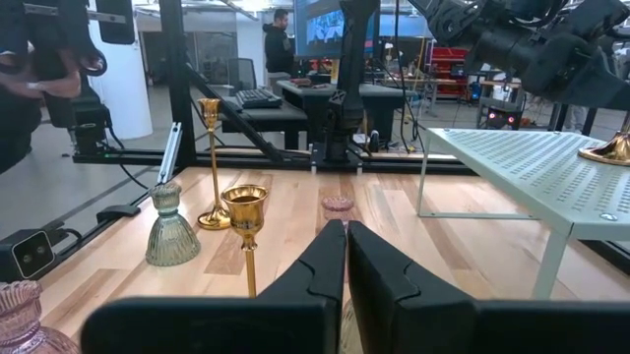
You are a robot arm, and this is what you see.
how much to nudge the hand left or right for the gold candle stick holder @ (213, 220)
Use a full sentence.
Measured left/right from the fingertips, the gold candle stick holder @ (213, 220) sits 17.4 centimetres to the left.
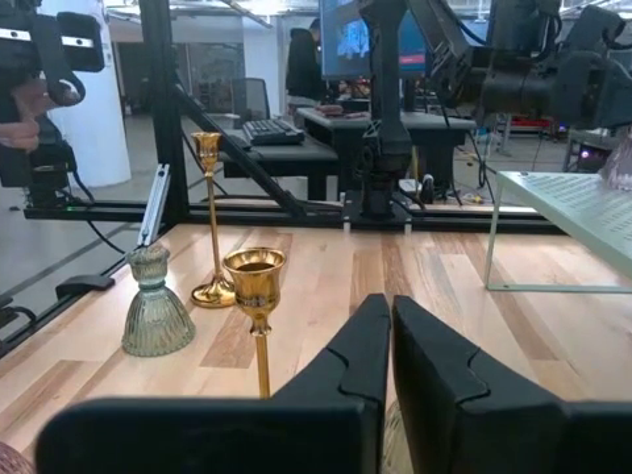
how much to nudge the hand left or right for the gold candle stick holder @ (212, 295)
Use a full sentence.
Measured left/right from the fingertips, the gold candle stick holder @ (212, 295) sits 17.3 centimetres to the left.
